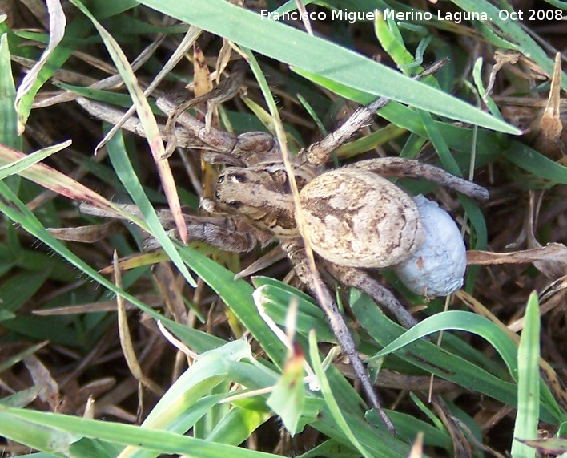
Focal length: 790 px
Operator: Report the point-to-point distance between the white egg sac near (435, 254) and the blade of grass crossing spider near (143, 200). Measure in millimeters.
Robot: About 27mm
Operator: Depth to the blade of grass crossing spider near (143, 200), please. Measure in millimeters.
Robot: About 73mm
